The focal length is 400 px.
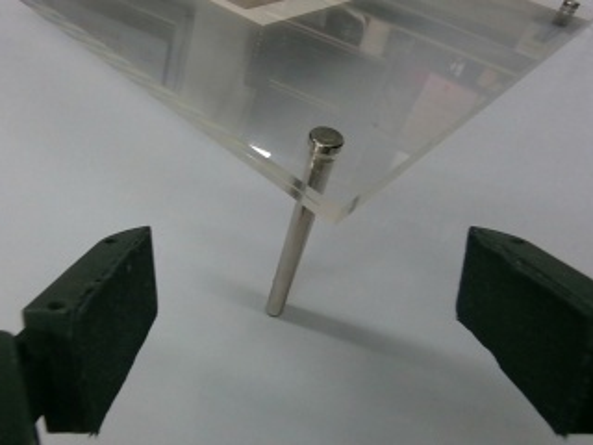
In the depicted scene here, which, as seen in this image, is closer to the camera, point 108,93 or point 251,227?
point 251,227

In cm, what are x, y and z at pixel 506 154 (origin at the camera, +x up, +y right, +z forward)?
(2.9, 9.1, 18.0)

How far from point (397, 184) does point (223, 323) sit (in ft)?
0.297

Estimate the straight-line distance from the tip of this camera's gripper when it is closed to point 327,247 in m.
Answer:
0.042

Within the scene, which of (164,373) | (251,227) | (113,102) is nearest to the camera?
(164,373)

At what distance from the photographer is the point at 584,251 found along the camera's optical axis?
155 mm

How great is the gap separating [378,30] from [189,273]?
175mm

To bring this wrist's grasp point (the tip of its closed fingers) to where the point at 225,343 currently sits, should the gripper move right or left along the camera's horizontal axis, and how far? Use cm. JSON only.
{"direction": "left", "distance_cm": 2.6}

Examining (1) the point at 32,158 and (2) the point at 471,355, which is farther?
(1) the point at 32,158

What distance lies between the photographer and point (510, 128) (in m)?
0.189

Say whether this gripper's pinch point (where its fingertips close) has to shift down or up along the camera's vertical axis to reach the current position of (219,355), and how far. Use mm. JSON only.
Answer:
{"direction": "down", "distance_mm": 37}

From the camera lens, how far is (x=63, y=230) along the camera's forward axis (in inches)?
6.01

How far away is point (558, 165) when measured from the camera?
17.8cm

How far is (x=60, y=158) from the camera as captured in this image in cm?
17.4

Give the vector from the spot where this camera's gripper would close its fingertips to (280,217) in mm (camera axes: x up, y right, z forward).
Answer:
(8, -9, 47)

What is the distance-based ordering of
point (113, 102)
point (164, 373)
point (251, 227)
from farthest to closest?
1. point (113, 102)
2. point (251, 227)
3. point (164, 373)

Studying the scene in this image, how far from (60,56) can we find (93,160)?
0.089 m

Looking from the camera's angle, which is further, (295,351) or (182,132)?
(182,132)

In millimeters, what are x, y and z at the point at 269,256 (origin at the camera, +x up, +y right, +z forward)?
(-13, -10, 151)

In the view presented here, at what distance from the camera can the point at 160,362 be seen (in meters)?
0.127

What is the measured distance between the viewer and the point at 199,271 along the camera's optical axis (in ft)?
0.478

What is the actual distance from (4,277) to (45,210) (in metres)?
0.031

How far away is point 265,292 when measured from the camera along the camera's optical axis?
0.469 feet

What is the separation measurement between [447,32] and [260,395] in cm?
21.4

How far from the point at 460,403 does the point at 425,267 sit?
0.046 metres

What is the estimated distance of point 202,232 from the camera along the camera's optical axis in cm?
15.5

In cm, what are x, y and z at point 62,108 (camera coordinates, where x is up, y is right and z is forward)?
(5.7, -11.6, 19.2)
